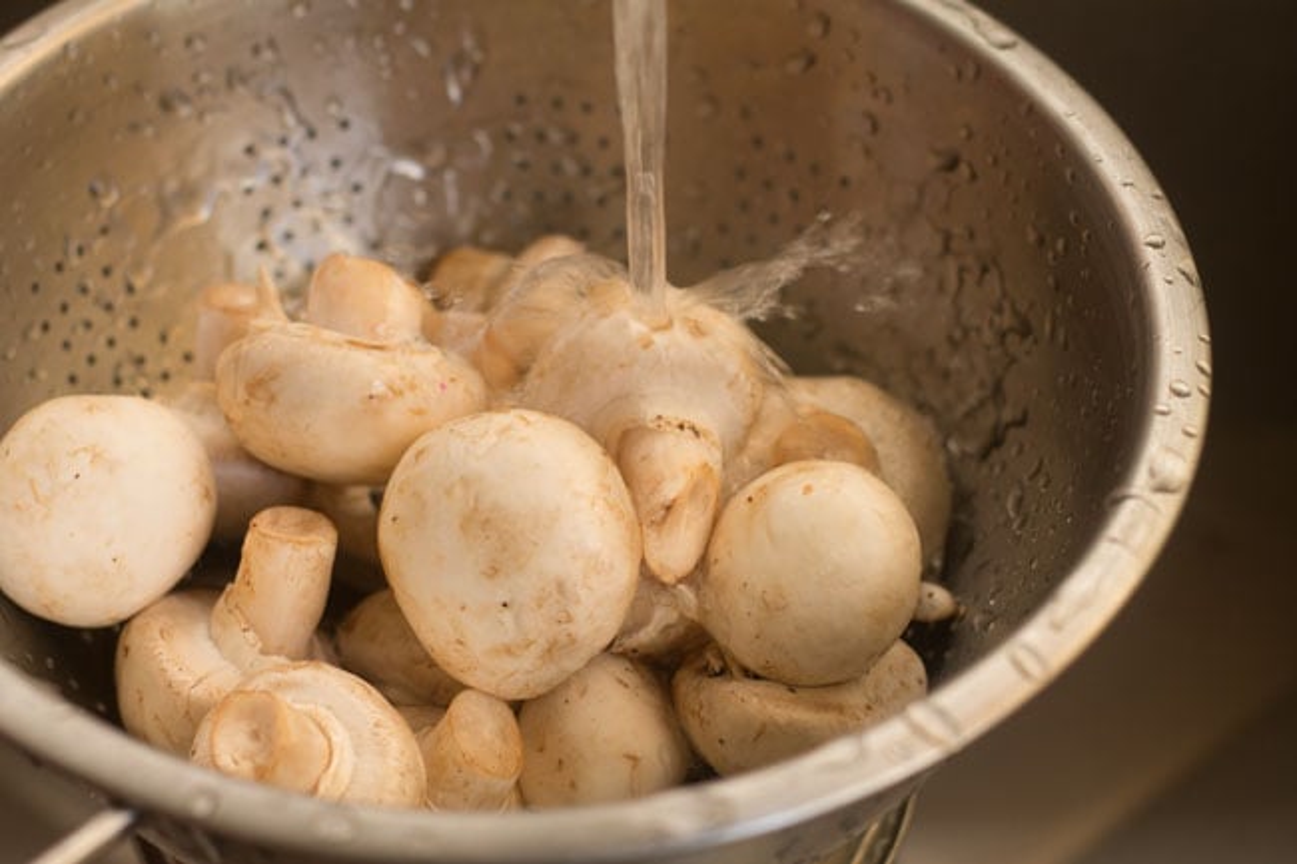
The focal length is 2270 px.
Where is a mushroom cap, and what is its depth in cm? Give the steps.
Position in the image: (509, 549)
Edge pixels: (481, 414), (539, 693)
Span in pixels = sqrt((539 - 481)**2 + (693 - 414)**2) = 285 px
True span ~ 4.8 cm
Distance = focal length * true span / span in pixels = 2270 * 4.8 / 285 = 38.2 cm
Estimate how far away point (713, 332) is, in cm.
42.6
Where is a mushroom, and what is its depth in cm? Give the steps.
Position in the image: (659, 408)
Edge pixels: (623, 302), (697, 561)
Span in pixels = sqrt((697 - 623)**2 + (561 - 302)**2) = 269 px
True span ~ 5.0 cm
Distance = focal length * true span / span in pixels = 2270 * 5.0 / 269 = 42.2 cm
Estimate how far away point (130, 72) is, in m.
0.46
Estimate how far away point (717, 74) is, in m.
0.48
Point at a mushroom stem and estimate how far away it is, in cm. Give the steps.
Position in the image: (671, 491)
Edge pixels: (665, 420), (679, 579)
Span in pixels = sqrt((679 - 665)**2 + (579 - 420)**2) = 160 px
True span ~ 2.8 cm
Distance = focal length * true span / span in pixels = 2270 * 2.8 / 160 = 39.7 cm
